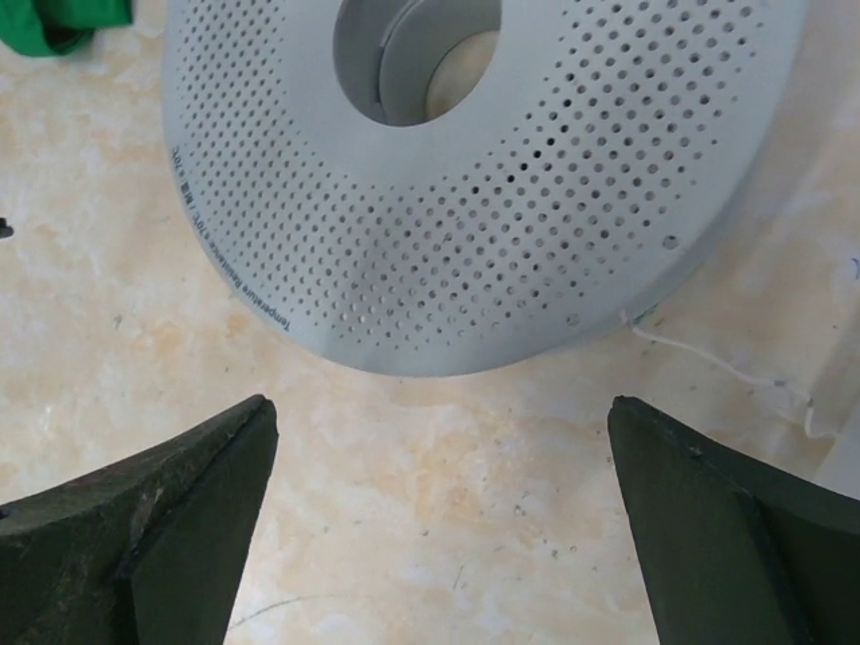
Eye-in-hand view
1. Relative to my fingertips, how far to the side is the green cloth at (27, 30)? Give it in centimeters. Answer in a sentence.
Measured left/right from the fingertips, the green cloth at (27, 30) sits 22.2 centimeters to the left.
2. camera to the pale-grey perforated spool at (458, 241) distance pls
Give it in centimeters. Answer in a sentence.
The pale-grey perforated spool at (458, 241) is at a depth of 16.0 centimeters.
3. Depth reading at the green cloth at (27, 30)? Give it in centimeters. Answer in a sentence.
Along the camera's viewing axis, the green cloth at (27, 30) is 29.9 centimeters out.
4. Determine the left-right offset of the pale-grey perforated spool at (458, 241) from the fingertips. Give it in centimeters. Answer in a sentence.
With respect to the gripper tips, the lateral displacement of the pale-grey perforated spool at (458, 241) is 0.3 centimeters to the right.
